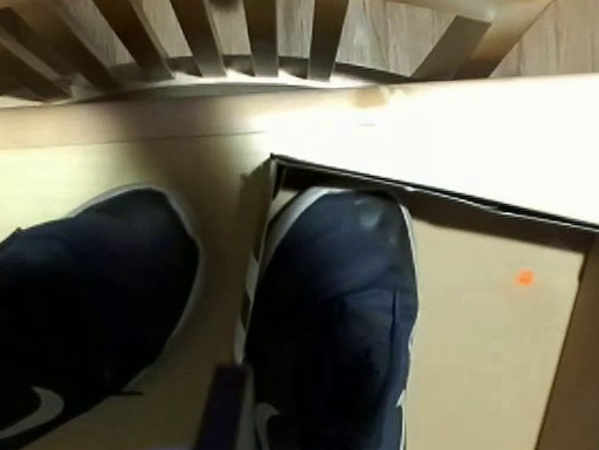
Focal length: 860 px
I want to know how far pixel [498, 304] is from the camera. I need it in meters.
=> 0.587
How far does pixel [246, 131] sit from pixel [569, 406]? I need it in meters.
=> 0.279
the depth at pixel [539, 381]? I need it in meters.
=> 0.595
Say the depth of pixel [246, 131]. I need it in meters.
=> 0.563
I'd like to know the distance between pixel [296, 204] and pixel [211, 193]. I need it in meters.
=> 0.079
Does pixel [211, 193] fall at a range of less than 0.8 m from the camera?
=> yes
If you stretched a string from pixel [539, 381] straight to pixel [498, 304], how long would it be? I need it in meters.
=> 0.065
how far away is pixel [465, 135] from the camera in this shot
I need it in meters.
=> 0.571
